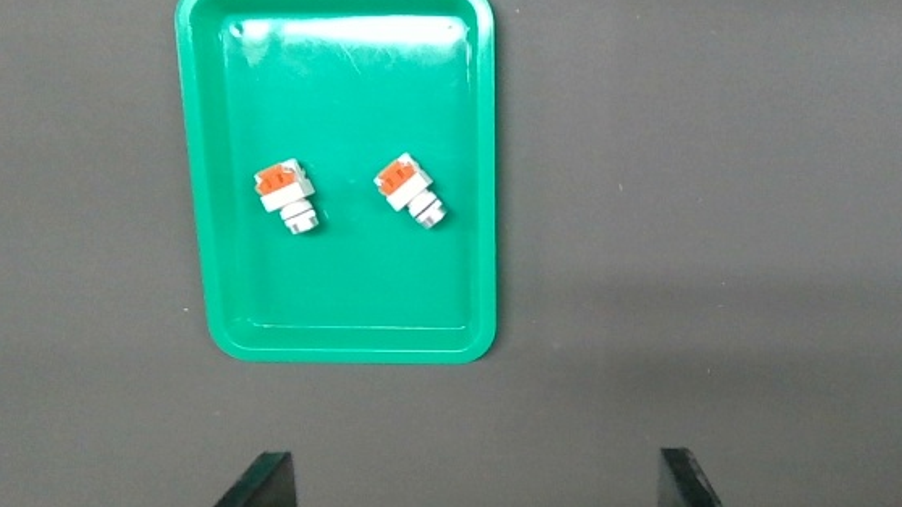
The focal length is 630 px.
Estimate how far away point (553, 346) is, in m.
0.597
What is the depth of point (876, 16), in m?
0.526
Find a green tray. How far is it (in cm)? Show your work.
Pixel: (337, 75)
Opposite edges: (191, 172), (493, 169)
Apparent size = sqrt((493 - 191)**2 + (172 - 169)**2) = 302 px
Physical size ~ 26.4 cm
Depth = focal length * physical size / apparent size = 630 * 26.4 / 302 = 55.1 cm
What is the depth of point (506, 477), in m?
0.629
